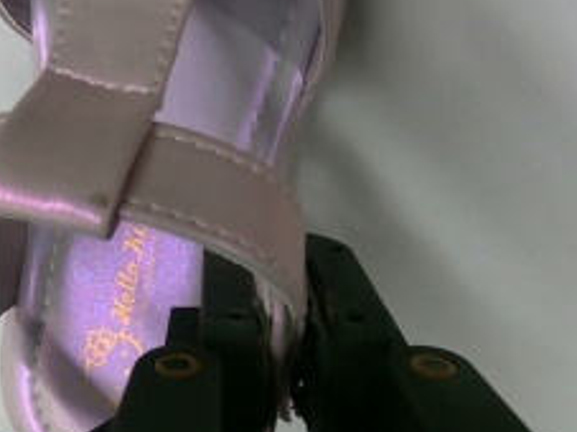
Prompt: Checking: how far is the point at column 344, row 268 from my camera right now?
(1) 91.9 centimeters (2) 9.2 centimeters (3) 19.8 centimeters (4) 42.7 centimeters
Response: 2

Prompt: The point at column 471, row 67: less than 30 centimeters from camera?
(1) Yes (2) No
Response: 1

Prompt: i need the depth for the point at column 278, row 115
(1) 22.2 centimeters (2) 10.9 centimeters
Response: 2

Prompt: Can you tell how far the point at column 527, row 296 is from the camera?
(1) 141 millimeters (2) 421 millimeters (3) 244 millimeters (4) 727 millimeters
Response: 1

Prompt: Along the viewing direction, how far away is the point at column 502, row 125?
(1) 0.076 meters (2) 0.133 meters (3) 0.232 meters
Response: 2

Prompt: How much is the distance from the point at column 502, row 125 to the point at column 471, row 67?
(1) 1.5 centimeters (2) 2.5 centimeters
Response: 1

